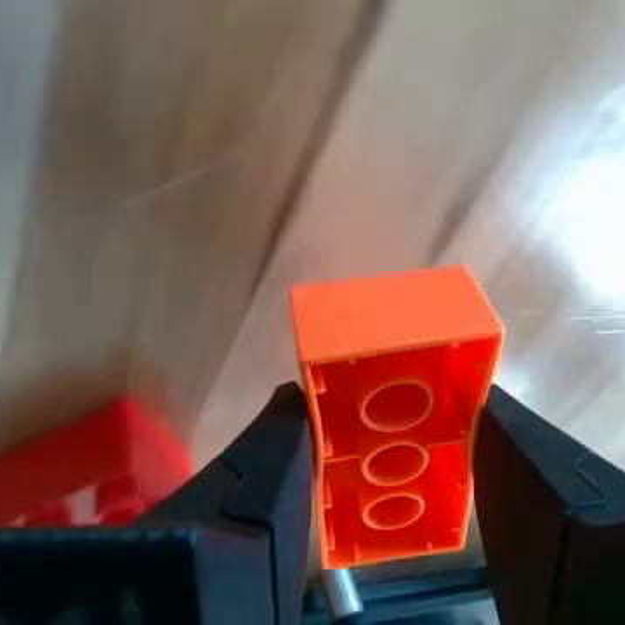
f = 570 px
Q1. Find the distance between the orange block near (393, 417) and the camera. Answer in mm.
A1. 90 millimeters

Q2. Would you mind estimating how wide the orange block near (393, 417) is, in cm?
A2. 2.8 centimeters

